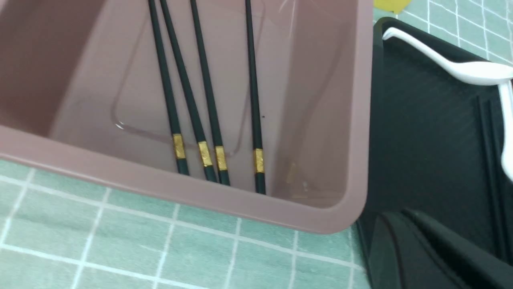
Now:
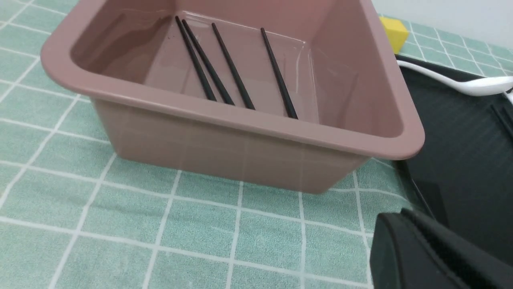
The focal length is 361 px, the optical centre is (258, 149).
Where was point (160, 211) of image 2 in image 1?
[89, 223]
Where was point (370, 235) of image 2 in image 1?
[301, 254]
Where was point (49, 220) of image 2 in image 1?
out of view
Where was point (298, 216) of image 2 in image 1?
[233, 230]
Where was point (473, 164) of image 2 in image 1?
[430, 173]
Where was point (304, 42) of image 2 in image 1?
out of view
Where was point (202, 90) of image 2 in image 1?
[158, 59]
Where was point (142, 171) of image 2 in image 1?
hidden
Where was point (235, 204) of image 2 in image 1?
[170, 215]
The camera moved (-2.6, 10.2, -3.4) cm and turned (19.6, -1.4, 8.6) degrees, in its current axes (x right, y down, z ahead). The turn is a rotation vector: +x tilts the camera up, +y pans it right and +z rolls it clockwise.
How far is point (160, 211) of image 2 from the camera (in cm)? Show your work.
Same point in image 1: (89, 223)
Lens distortion: small
Corrected for the turn = (89, 223) rotated by (-19.6, 1.4, -8.6) degrees = (99, 395)
Shift in y = 395 - 211 = 184 px
Pixels from centre = 395 - 149 = 246 px
Depth = (focal length * move down - pixels from centre * move ahead) / shift = (361 * 10.2 - 246 * (-3.4)) / 184 = (3682.2 - (-836.4)) / 184 = 4518.6 / 184 = 24.6 cm
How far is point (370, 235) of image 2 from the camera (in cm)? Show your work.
Same point in image 1: (301, 254)
Lens distortion: small
Corrected for the turn = (301, 254) rotated by (-19.6, 1.4, -8.6) degrees = (347, 399)
Shift in y = 399 - 235 = 164 px
Pixels from centre = 399 - 149 = 250 px
Depth = (focal length * move down - pixels from centre * move ahead) / shift = (361 * 10.2 - 250 * (-3.4)) / 164 = (3682.2 - (-850)) / 164 = 4532.2 / 164 = 27.6 cm
